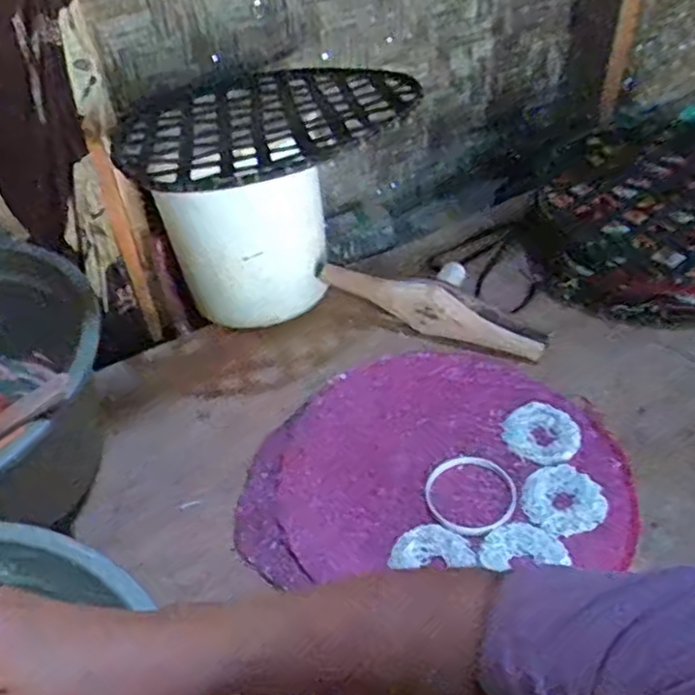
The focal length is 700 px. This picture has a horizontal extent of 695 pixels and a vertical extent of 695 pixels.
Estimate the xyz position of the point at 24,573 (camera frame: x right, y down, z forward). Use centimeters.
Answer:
(-24.7, 17.3, 53.4)

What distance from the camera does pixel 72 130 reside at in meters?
0.763

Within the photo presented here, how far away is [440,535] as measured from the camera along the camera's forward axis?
67.6 cm

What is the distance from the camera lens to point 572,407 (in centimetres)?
78.7

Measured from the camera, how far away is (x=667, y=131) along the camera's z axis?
108.1cm

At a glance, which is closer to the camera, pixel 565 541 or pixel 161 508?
pixel 565 541

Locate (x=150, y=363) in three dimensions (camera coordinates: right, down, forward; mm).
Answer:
(-261, 21, 928)

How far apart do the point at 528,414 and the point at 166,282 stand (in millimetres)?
525

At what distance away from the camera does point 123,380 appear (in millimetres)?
891

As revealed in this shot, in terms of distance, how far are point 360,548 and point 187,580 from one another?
171mm

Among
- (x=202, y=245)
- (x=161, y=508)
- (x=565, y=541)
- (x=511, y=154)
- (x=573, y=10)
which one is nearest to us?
(x=565, y=541)

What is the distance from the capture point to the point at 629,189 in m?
0.975

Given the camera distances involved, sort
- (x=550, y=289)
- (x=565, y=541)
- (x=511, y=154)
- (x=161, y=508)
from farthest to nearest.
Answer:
1. (x=511, y=154)
2. (x=550, y=289)
3. (x=161, y=508)
4. (x=565, y=541)

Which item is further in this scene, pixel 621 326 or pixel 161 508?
pixel 621 326

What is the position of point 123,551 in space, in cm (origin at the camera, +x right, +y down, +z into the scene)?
(-22.3, 20.3, 69.5)

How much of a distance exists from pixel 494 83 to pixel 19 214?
779 millimetres

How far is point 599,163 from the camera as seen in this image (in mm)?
1194

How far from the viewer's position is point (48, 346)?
2.892ft

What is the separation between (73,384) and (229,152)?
0.311m

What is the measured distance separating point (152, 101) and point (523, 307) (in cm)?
56.8

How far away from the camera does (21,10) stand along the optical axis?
680 millimetres

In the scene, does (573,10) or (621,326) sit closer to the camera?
(621,326)

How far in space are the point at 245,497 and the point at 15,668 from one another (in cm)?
47.1
